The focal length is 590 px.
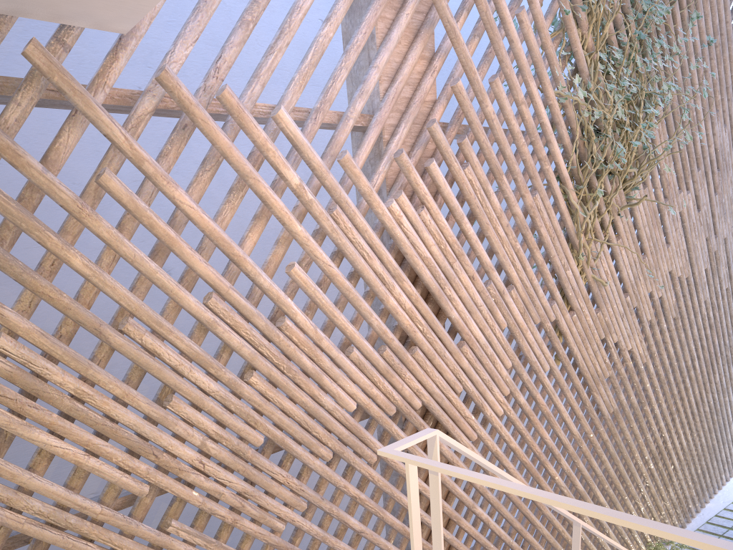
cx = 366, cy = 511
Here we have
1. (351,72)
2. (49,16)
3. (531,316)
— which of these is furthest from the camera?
(531,316)

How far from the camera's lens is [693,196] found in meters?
3.11

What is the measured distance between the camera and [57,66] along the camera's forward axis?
98cm

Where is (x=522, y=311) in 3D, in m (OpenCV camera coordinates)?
(0.58, -0.74, 2.17)

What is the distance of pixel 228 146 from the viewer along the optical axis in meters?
1.22

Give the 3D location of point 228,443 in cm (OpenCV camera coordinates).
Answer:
(-32, -16, 138)

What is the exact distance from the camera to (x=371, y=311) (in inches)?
63.8

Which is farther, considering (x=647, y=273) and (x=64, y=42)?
(x=647, y=273)

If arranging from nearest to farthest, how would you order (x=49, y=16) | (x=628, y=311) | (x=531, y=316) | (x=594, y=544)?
1. (x=49, y=16)
2. (x=531, y=316)
3. (x=628, y=311)
4. (x=594, y=544)

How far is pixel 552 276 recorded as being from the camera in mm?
2378

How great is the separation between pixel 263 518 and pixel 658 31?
106 inches

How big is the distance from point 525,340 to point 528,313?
0.32 ft

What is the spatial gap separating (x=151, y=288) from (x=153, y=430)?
5.89ft

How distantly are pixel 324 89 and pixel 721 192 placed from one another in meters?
3.03

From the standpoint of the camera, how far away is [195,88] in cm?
262

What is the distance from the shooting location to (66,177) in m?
2.40

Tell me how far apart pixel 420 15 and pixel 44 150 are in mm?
1588

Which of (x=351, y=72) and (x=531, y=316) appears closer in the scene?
(x=351, y=72)

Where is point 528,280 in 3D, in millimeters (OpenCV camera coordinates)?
(593, -847, 2156)

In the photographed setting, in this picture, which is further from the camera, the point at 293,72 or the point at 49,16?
the point at 293,72

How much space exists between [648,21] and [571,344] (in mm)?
1296

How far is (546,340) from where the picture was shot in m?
2.46

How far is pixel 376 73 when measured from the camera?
4.99 ft
